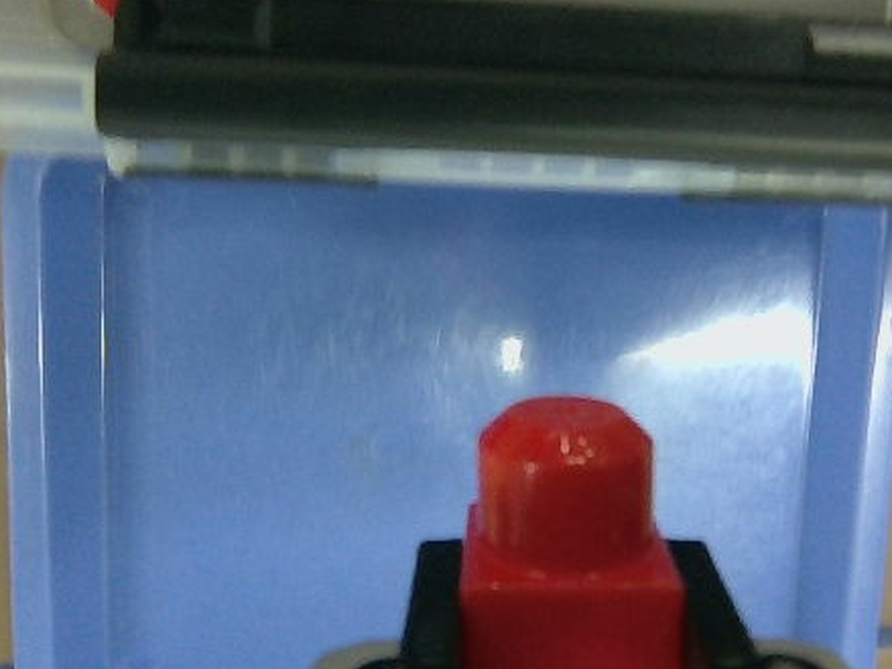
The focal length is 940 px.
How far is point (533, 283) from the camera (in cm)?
37.0
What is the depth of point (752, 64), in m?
0.20
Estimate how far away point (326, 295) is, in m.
0.36
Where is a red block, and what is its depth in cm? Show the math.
Position in the image: (571, 588)
Edges: (464, 566), (673, 566)
Apparent size = 673 − 464 = 209 px
Physical size ≈ 3.0 cm
Depth = focal length × physical size ÷ apparent size = 940 × 3.0 ÷ 209 = 13.5 cm
